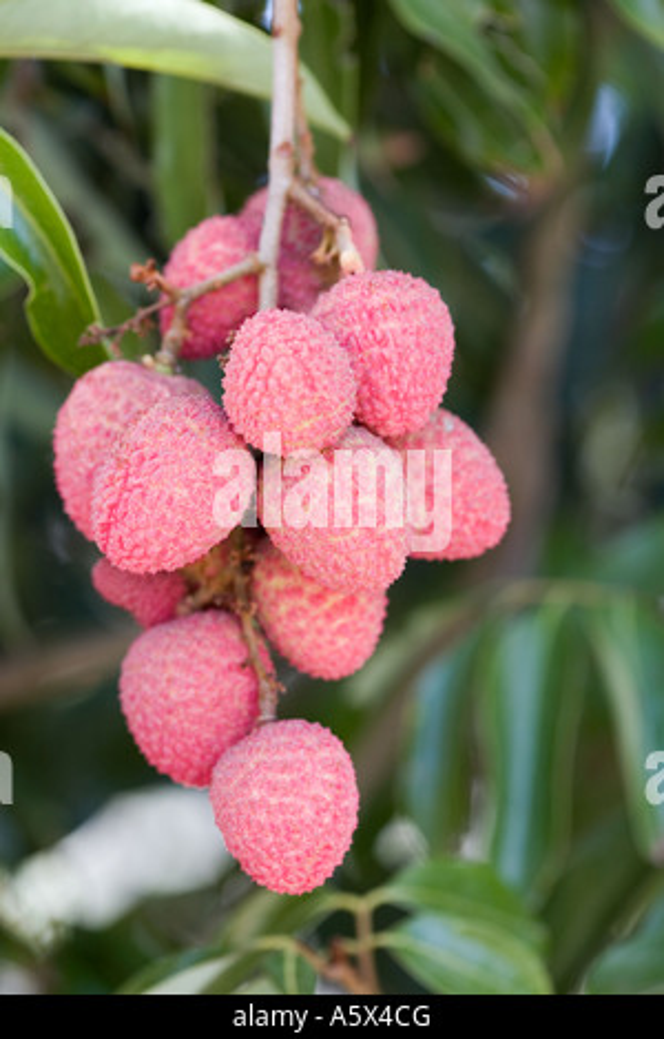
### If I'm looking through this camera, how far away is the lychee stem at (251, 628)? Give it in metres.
0.41 meters

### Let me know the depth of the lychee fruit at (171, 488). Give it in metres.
0.38 meters

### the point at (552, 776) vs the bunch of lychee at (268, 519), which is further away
the point at (552, 776)

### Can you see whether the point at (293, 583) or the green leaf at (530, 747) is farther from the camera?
the green leaf at (530, 747)

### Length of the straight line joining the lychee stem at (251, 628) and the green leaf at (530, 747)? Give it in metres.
0.26 meters

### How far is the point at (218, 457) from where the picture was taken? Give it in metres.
0.38 meters

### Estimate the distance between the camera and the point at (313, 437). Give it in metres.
0.38 meters

